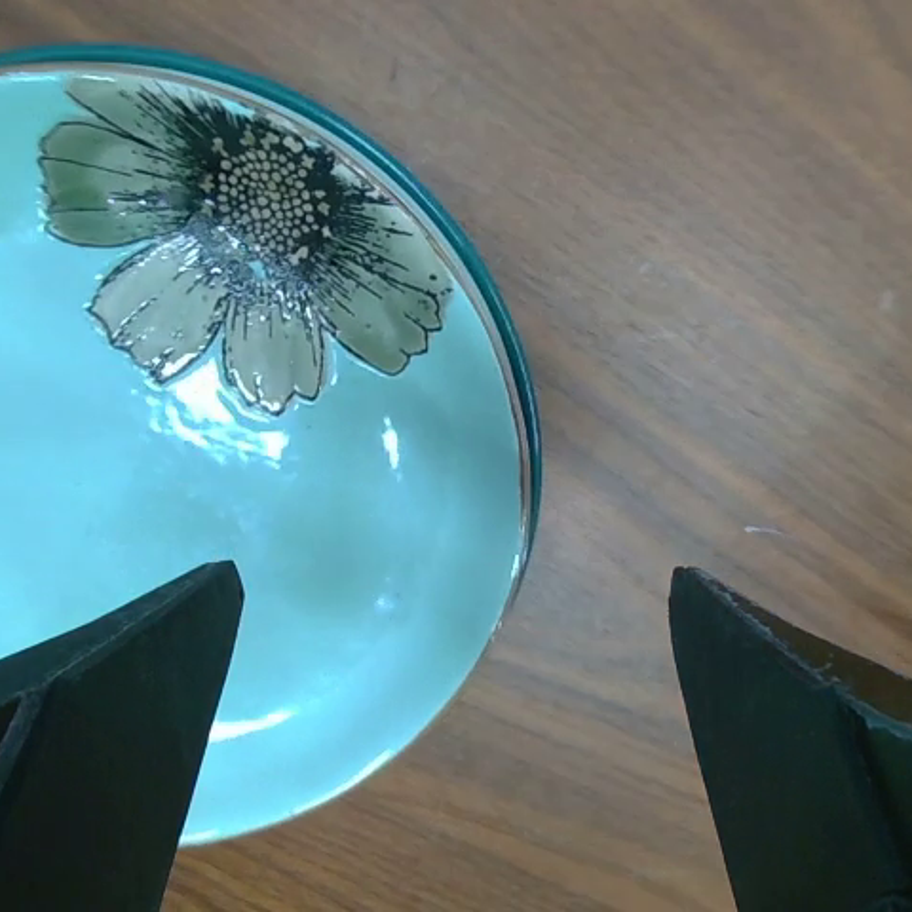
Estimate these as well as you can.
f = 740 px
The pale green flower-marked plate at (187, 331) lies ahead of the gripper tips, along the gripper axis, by 7.1 cm.
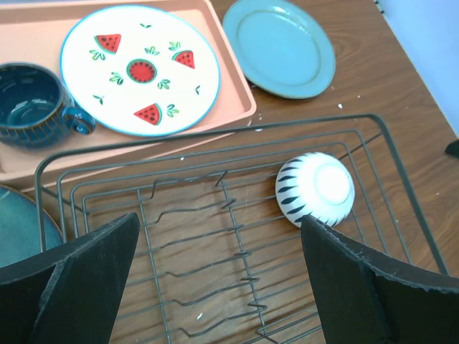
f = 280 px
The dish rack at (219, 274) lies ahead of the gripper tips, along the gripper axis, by 6.2 cm.
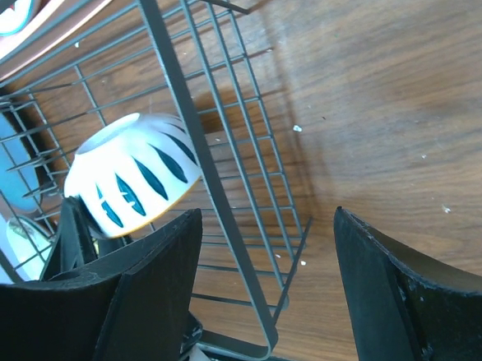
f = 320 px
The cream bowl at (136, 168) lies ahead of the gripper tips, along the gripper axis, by 5.0 cm.
